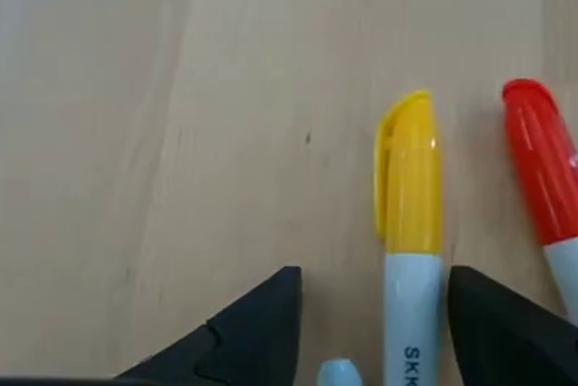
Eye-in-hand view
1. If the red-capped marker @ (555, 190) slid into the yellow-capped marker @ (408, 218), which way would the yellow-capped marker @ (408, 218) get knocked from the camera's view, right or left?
left
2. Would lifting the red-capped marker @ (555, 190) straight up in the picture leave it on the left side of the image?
no
